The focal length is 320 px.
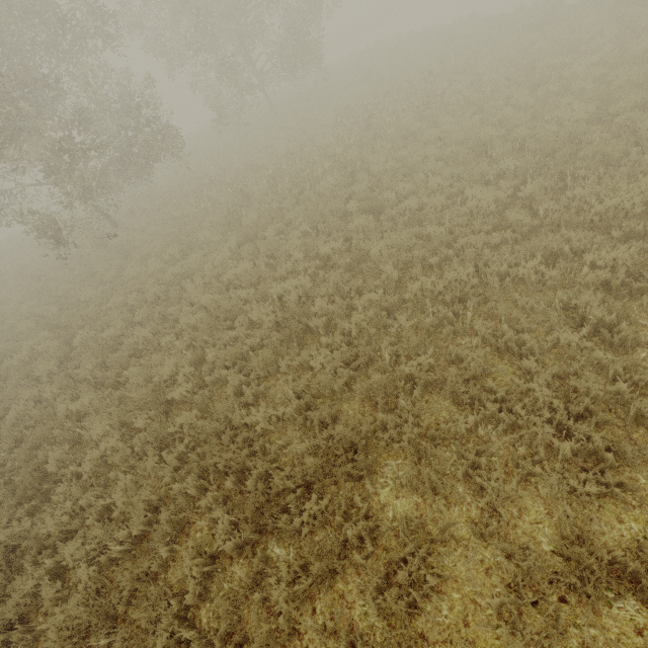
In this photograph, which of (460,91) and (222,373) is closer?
(222,373)

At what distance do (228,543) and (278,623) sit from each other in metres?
1.07

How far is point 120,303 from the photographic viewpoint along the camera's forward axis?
35.1ft

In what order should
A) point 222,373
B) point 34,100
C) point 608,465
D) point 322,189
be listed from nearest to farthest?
point 608,465, point 222,373, point 322,189, point 34,100

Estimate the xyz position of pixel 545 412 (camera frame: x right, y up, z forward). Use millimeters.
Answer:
(2617, -1048, 3832)

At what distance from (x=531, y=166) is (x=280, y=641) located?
9538 millimetres

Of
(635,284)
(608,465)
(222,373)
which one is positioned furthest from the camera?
(222,373)

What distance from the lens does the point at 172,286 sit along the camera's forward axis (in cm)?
1011

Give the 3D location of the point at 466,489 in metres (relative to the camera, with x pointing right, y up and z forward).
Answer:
(1.74, -2.02, 3.96)

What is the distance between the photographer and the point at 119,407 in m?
7.11

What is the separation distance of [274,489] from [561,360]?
435cm

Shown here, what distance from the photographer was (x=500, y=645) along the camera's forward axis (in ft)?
9.92

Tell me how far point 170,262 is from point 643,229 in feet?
39.9

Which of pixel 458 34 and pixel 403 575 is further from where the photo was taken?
pixel 458 34

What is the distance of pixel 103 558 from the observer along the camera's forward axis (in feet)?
15.7

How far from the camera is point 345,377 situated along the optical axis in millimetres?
5387

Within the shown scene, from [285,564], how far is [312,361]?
2.98 metres

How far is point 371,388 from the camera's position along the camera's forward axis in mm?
4977

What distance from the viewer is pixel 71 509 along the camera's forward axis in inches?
217

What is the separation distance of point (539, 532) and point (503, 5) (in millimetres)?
33934

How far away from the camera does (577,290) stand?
208 inches

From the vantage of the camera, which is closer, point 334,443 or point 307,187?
point 334,443
